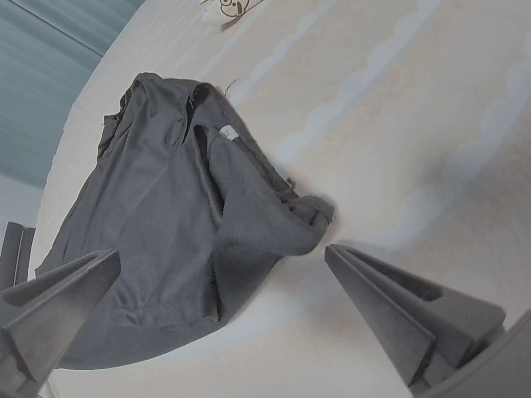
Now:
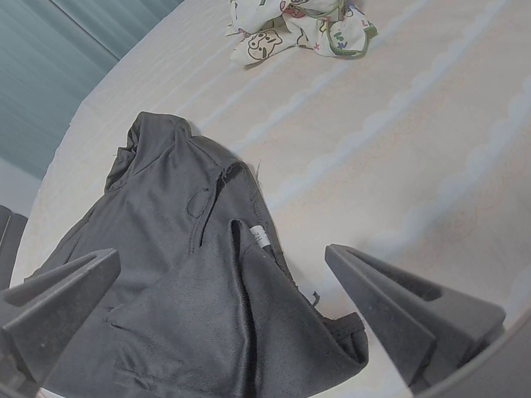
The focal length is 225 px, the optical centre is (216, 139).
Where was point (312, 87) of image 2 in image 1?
[299, 31]
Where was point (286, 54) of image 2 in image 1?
[264, 5]
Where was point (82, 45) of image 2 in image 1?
[64, 48]
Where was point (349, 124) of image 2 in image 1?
[350, 62]
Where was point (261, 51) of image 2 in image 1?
[235, 6]
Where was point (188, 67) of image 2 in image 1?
[164, 45]
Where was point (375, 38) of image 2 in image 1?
out of view
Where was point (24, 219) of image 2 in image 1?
[33, 230]
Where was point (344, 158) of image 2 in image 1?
[351, 103]
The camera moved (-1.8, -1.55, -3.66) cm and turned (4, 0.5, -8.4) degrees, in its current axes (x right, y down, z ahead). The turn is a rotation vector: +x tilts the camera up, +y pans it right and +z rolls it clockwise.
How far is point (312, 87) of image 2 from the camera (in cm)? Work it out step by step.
Match in image 1: (299, 31)
Lens distortion: too large to triangulate
Depth by eye ≈ 21.8 cm
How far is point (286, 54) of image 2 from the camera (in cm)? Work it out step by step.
Match in image 1: (264, 5)
Lens distortion: too large to triangulate
Depth by eye ≈ 27.5 cm
